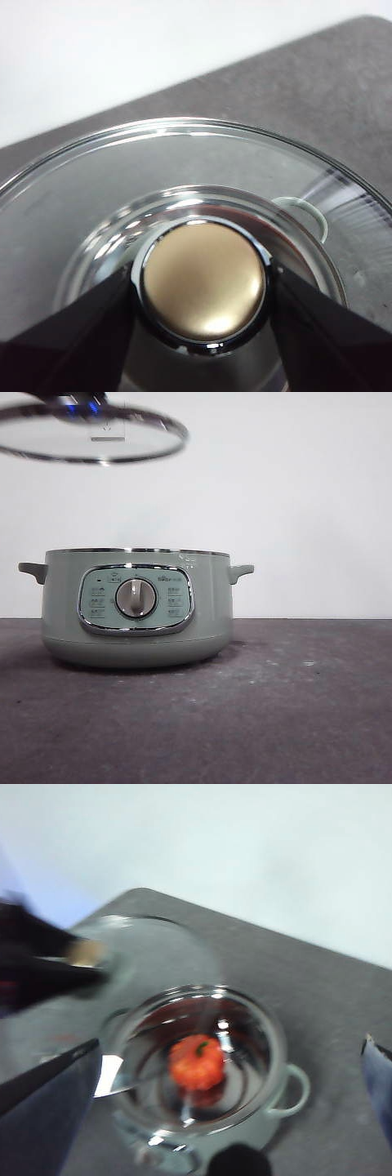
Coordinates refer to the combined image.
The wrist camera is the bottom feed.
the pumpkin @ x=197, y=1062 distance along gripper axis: 30.9 centimeters
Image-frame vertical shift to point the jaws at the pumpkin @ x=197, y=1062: down
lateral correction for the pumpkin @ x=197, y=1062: left
